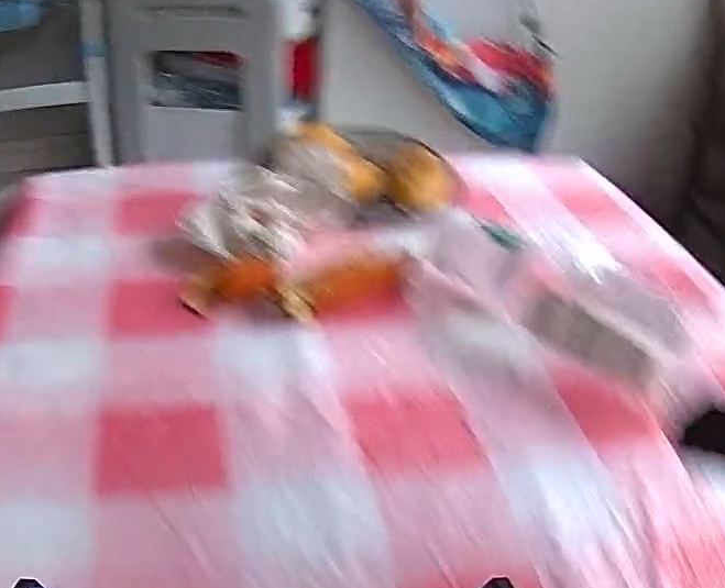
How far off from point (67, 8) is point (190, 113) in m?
0.410

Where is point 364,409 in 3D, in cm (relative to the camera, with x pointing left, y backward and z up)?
(-0.1, -31.1, -5.3)

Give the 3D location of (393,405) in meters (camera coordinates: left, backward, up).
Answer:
(-0.015, -0.317, -0.052)

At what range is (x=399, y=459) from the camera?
11.29 inches

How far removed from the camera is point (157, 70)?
1.260 metres

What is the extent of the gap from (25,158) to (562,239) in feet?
4.649

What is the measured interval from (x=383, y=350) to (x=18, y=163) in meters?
1.458

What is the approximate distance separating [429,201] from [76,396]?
277mm

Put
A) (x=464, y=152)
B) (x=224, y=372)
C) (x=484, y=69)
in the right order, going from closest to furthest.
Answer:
(x=224, y=372)
(x=484, y=69)
(x=464, y=152)

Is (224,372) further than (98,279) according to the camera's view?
No

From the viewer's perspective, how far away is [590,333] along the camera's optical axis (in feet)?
1.073

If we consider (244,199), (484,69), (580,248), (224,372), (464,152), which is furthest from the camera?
(464,152)

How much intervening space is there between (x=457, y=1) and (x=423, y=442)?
119.5 cm

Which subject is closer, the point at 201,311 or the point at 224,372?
the point at 224,372

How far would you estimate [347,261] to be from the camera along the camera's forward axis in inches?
15.25

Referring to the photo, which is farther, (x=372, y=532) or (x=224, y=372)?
(x=224, y=372)

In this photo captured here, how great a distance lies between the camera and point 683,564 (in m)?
0.249

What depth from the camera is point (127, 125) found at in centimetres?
130.4

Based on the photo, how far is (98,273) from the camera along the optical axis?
0.383 metres

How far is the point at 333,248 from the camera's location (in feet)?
1.333

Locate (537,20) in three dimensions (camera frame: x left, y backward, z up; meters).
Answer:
(-0.379, -1.326, 0.584)

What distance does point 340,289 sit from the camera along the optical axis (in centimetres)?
37.2

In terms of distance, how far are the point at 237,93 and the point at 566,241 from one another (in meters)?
0.939
